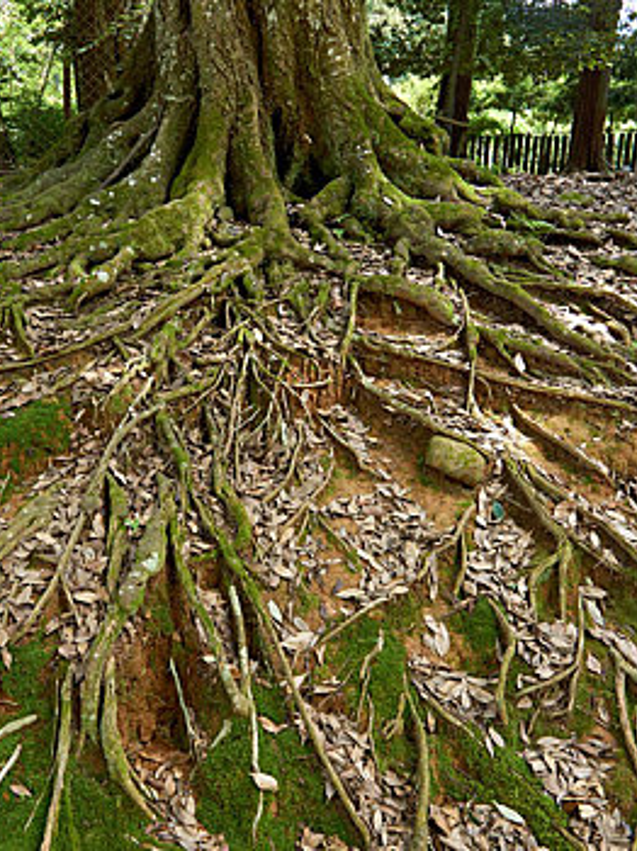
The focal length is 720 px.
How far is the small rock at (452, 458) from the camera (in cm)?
385.2
